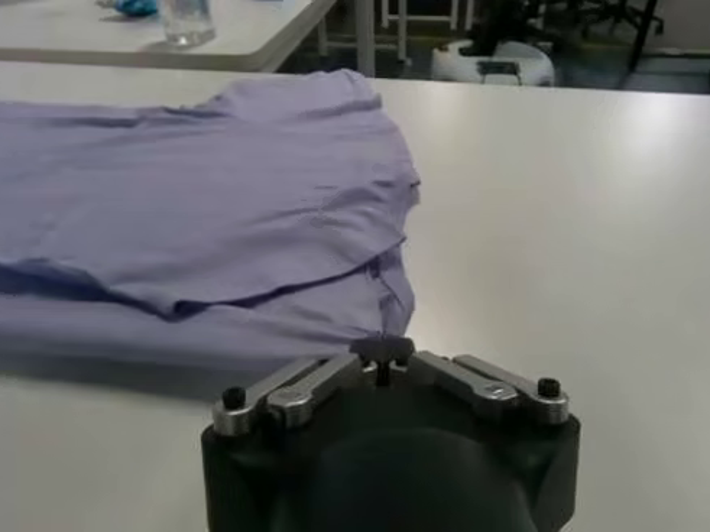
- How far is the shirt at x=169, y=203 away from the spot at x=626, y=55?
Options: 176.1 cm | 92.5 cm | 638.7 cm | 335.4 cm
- 335.4 cm
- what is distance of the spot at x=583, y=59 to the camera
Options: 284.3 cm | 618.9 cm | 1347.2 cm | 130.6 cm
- 284.3 cm
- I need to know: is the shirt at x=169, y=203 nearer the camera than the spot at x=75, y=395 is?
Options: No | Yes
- No
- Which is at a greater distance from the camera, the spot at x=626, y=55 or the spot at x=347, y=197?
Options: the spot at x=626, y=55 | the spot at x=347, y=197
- the spot at x=626, y=55
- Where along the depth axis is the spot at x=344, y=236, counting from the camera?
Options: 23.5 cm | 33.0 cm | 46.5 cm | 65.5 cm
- 33.0 cm
